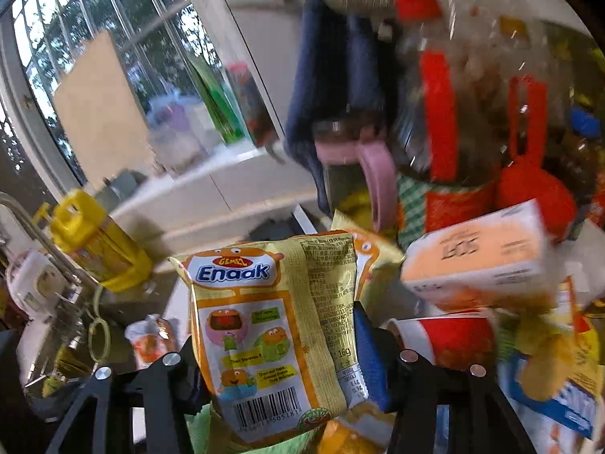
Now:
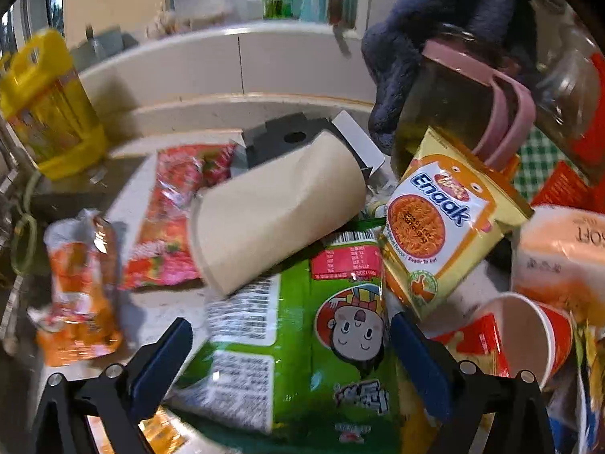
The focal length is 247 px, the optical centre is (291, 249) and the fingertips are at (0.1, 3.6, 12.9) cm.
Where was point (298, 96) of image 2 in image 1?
[266, 202]
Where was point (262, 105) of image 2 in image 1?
[245, 218]
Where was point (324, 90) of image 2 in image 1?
[280, 193]
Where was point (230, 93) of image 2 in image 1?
[222, 214]
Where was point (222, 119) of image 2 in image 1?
[223, 233]
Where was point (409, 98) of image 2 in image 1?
[326, 185]
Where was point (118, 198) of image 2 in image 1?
[169, 303]
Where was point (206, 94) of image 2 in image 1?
[207, 218]
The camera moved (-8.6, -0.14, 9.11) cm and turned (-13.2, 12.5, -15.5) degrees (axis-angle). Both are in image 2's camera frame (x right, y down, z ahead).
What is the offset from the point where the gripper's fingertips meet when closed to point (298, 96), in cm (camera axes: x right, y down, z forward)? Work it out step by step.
In image 1: (266, 202)
Lens distortion: noticeable, but triangulation still works here
With the camera's turn undone = (266, 202) rotated by (13.2, -12.5, 15.5) degrees = (229, 122)
Disparity in x = 229 - 298 = -69 px
Pixels from centre = 229 - 291 = -62 px
Depth = (focal length · move right - pixels from centre · move ahead) / disparity = (247 · (-8.6) - (-62) · 9.11) / (-69) = (-2124.2 - (-564.82)) / (-69) = -1559.38 / (-69) = 22.6 cm
Right of the camera ≈ 0.7 cm
Down from the camera ≈ -16.3 cm
From the fingertips = (right, down, depth) - fingertips = (0.7, -16.3, 22.6) - (0.1, 3.6, 12.9) = (0.6, -19.9, 9.7) cm
Between the fingers? no
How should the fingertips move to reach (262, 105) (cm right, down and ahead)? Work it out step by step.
In image 1: (245, 218)
Lens distortion: noticeable, but triangulation still works here
With the camera's turn undone = (245, 218) rotated by (13.2, -12.5, 15.5) degrees = (201, 133)
Disparity in x = 201 - 262 = -61 px
Pixels from centre = 201 - 291 = -90 px
Depth = (focal length · move right - pixels from centre · move ahead) / disparity = (247 · (-8.6) - (-90) · 9.11) / (-61) = (-2124.2 - (-819.9)) / (-61) = -1304.3 / (-61) = 21.4 cm
Right of the camera ≈ -2.8 cm
Down from the camera ≈ -14.3 cm
From the fingertips = (right, down, depth) - fingertips = (-2.8, -14.3, 21.4) - (0.1, 3.6, 12.9) = (-2.9, -17.9, 8.5) cm
Between the fingers? no
